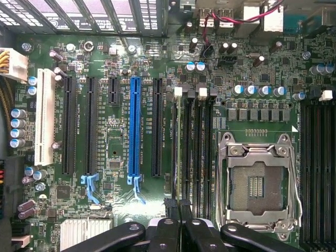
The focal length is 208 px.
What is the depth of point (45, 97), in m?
0.18
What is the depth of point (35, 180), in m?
0.19
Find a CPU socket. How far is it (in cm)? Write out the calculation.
Location: (256, 183)
Edge pixels: (216, 185), (297, 187)
Span in the image = sqrt((297 - 216)^2 + (187 - 185)^2) = 81 px
Real span: about 7.9 cm
Depth = focal length * real span / span in the image = 208 * 7.9 / 81 = 20.3 cm
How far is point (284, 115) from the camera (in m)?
0.20
